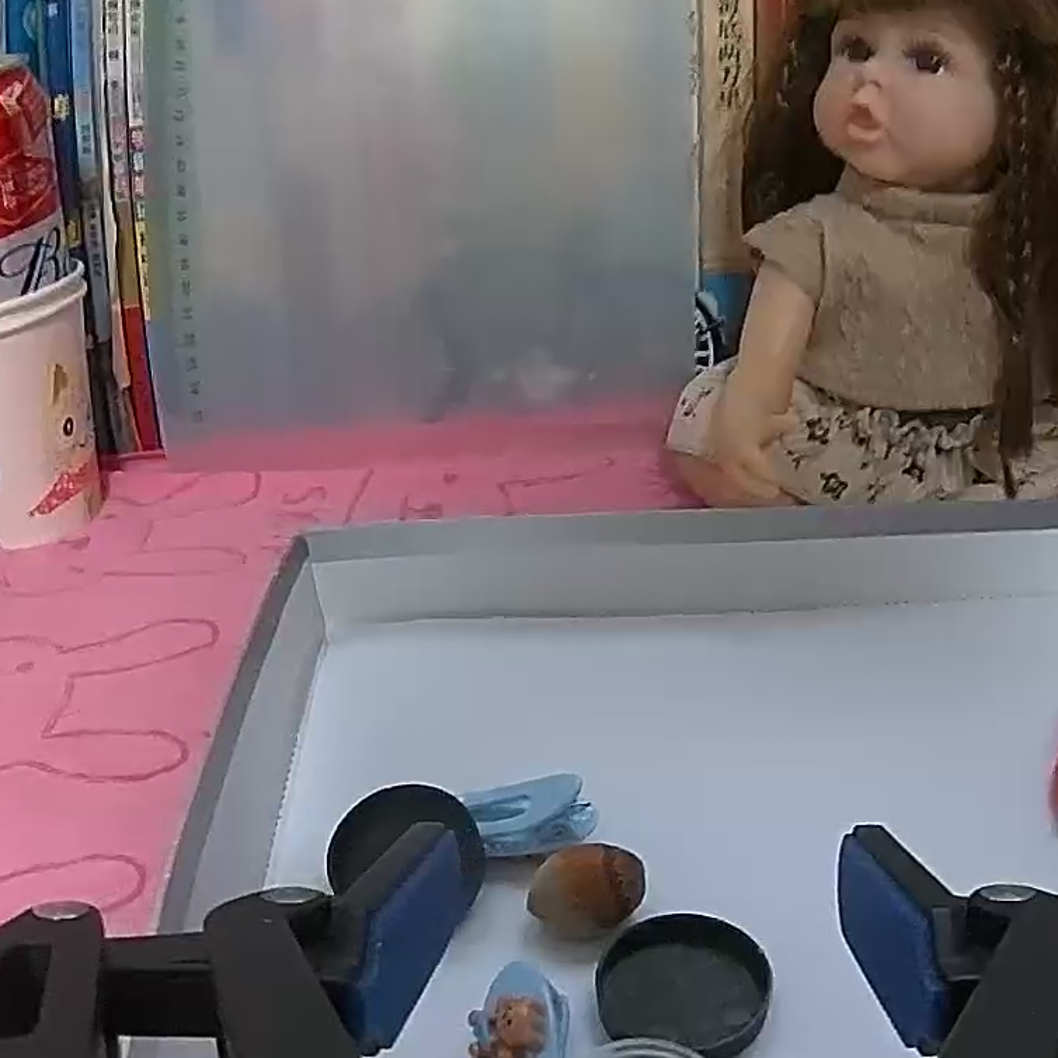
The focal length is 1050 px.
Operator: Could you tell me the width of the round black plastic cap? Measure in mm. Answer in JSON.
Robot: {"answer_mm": 35}
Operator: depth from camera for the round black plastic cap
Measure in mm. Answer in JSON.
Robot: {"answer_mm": 196}
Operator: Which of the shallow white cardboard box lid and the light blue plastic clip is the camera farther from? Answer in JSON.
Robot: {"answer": "shallow white cardboard box lid"}
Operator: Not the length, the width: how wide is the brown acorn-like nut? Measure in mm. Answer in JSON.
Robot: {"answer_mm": 24}
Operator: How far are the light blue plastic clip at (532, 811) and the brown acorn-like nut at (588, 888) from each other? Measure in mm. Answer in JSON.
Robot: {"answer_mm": 26}
